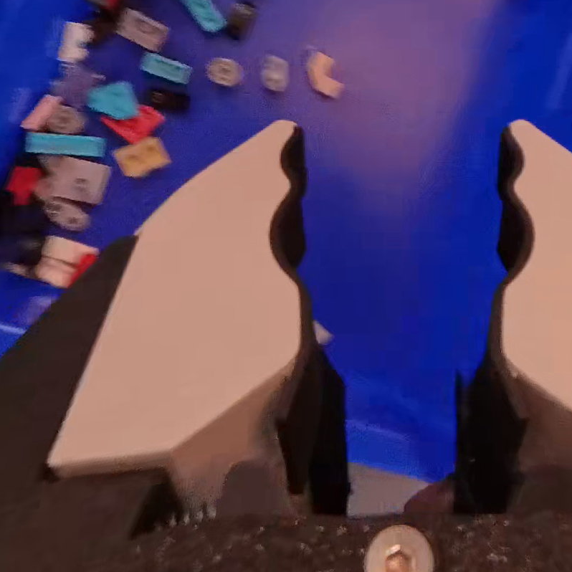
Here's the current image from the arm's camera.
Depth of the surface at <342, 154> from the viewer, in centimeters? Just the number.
25.9
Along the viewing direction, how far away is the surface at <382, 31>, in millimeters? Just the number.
252
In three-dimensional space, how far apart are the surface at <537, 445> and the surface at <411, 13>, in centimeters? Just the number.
23.5
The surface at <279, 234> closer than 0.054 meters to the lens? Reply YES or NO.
NO.
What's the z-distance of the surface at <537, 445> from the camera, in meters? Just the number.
0.071
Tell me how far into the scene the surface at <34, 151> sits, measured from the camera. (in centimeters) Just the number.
24.2
